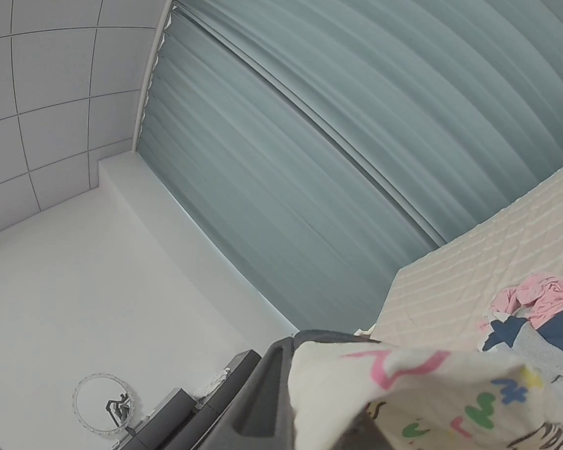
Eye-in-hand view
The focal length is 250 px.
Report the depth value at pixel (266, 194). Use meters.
Roughly 1.816 m.

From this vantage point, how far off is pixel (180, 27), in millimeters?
It's about 1534 mm away.

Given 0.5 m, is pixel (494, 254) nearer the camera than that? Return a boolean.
False

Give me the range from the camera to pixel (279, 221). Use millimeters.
Depth: 1871 mm.

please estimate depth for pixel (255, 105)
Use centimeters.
Somewhere near 152.1 cm.

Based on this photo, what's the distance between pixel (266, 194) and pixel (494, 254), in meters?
My estimate is 1.429 m.

